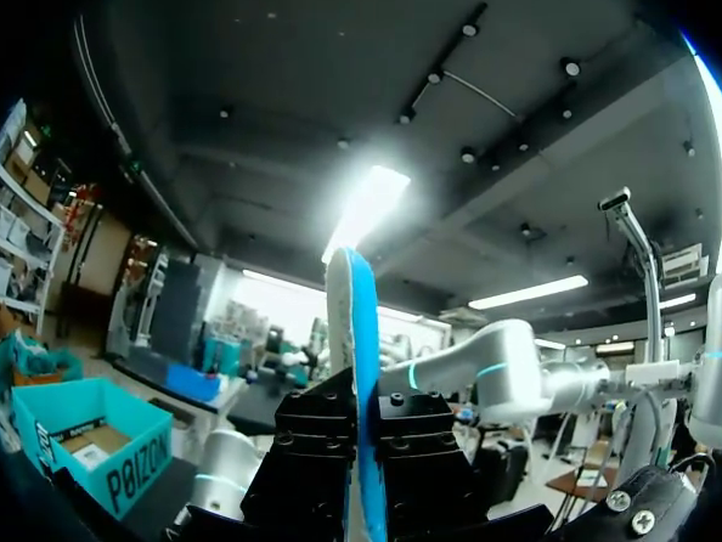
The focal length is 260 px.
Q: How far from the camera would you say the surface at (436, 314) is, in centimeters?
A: 649.8 centimeters.
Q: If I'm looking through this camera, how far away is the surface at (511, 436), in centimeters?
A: 167.8 centimeters.
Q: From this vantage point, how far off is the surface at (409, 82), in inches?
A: 69.9 inches.
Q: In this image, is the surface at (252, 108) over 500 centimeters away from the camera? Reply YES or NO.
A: NO.
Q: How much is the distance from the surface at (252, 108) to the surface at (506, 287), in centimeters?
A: 587.1 centimeters.
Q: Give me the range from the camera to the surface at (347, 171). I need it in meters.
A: 2.986 meters.
